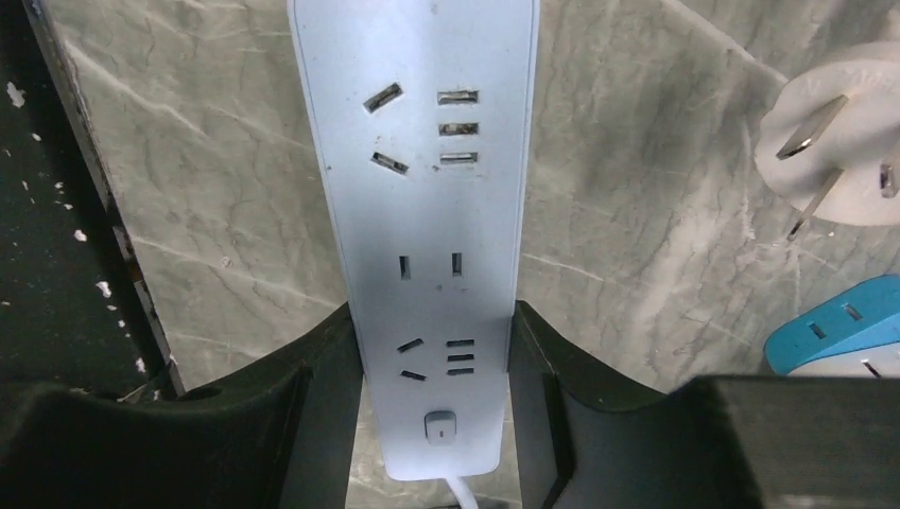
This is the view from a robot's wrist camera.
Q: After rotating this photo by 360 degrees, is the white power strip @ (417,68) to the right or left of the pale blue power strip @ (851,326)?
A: Left
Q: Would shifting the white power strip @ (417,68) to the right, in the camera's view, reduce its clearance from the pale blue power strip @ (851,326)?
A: Yes
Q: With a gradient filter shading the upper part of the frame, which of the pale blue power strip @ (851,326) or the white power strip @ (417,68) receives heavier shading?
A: The white power strip
